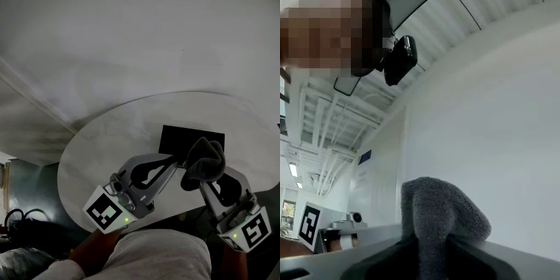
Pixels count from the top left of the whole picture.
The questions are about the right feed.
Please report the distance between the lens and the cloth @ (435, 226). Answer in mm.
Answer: About 78 mm
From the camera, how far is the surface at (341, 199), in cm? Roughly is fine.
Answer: About 211 cm
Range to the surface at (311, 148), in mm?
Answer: About 1907 mm
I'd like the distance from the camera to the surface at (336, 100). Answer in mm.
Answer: About 1326 mm
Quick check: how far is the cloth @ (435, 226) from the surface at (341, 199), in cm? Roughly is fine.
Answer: About 276 cm
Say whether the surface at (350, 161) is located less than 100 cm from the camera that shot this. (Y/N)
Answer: N
